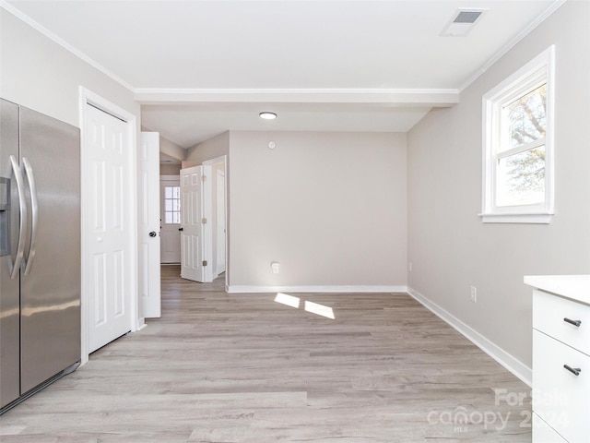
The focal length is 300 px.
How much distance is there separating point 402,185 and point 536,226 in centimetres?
271

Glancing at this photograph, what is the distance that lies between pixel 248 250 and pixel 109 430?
307 centimetres

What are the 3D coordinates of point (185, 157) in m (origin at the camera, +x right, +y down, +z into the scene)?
(-2.09, -1.22, 5.81)

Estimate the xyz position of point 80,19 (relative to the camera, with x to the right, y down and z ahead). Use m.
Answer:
(-1.39, -1.31, 1.98)

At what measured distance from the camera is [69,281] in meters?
2.17

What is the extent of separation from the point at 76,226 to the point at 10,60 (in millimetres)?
1094

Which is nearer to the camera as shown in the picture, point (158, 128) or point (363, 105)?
point (363, 105)

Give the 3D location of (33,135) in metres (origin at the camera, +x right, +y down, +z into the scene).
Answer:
(-1.61, -0.53, 1.87)

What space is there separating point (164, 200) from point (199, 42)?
5.58 m

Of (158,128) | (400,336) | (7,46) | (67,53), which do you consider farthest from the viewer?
(158,128)

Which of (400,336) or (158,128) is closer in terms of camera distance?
(400,336)

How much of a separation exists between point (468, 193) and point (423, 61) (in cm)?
125

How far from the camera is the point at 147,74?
2.71 m

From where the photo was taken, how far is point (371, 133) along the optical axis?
4648 millimetres

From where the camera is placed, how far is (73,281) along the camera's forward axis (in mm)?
2203

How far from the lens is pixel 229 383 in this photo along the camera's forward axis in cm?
211

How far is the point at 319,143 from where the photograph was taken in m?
4.64

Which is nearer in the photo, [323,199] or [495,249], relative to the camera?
[495,249]

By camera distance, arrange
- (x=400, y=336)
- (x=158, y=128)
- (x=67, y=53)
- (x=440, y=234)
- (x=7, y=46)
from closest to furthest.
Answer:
(x=7, y=46)
(x=67, y=53)
(x=400, y=336)
(x=440, y=234)
(x=158, y=128)

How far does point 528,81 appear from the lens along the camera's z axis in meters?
2.17

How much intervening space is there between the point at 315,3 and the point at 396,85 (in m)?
1.38

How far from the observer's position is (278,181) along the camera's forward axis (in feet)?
15.2

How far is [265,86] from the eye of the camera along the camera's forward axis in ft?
9.64
